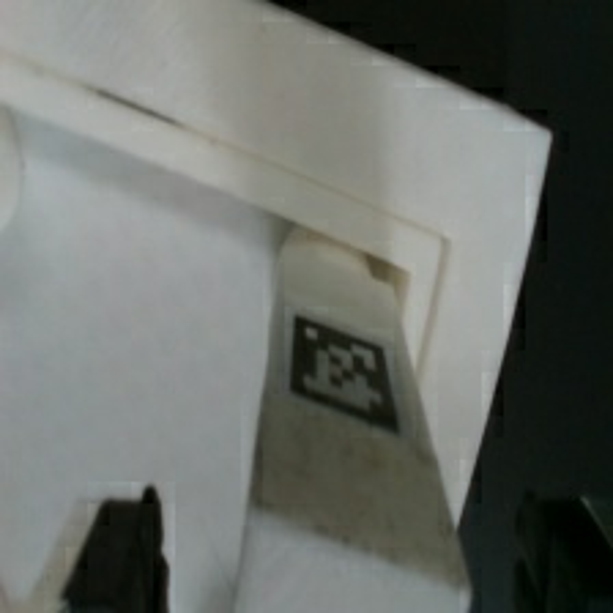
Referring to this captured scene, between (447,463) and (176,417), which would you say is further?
(176,417)

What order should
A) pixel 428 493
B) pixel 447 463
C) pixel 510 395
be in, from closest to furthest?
pixel 428 493, pixel 447 463, pixel 510 395

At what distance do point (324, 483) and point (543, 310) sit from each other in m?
0.112

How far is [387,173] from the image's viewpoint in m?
0.109

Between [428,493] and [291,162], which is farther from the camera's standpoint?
[291,162]

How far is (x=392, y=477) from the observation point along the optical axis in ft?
0.223

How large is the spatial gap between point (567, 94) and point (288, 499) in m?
0.119

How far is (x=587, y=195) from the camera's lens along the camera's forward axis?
0.138 metres

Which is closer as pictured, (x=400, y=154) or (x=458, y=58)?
(x=400, y=154)

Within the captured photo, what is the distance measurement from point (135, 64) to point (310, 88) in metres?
0.042

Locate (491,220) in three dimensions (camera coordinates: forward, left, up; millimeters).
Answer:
(112, -46, 12)

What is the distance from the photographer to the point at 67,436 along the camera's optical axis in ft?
0.513

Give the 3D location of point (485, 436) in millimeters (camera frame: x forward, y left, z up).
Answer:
(155, -63, -27)

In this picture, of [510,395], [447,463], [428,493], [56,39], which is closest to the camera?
[428,493]

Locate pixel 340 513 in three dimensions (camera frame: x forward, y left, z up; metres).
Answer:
(0.061, -0.004, -0.017)

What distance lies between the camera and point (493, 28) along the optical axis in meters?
0.128

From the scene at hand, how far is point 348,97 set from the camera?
106 mm

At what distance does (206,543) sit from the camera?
16.5 cm

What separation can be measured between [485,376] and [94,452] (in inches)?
5.27

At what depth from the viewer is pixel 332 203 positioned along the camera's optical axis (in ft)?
0.365

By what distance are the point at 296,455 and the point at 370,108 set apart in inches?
2.33

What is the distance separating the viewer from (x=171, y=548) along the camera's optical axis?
0.544ft

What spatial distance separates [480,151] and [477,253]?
15 mm
